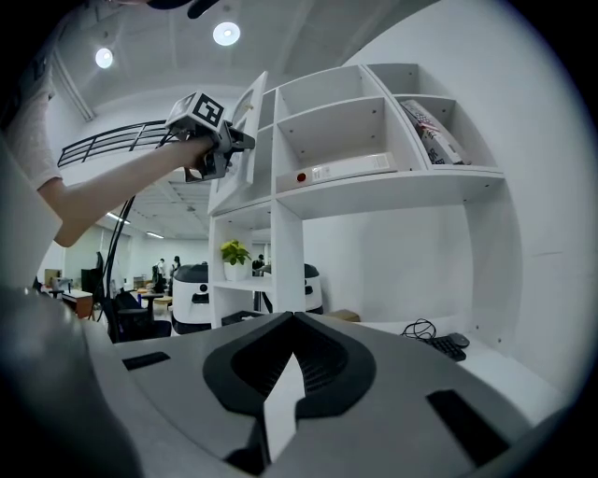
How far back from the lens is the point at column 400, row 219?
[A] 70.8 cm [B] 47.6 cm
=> [A]
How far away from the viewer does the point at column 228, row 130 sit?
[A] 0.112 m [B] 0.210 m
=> [B]
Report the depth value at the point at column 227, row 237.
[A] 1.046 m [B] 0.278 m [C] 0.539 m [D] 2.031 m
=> [C]
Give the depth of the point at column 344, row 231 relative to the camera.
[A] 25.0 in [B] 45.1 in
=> [B]
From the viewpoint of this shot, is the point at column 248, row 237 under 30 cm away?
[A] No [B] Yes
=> [A]
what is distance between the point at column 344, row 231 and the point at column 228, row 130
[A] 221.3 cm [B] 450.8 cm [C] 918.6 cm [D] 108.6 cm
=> [D]
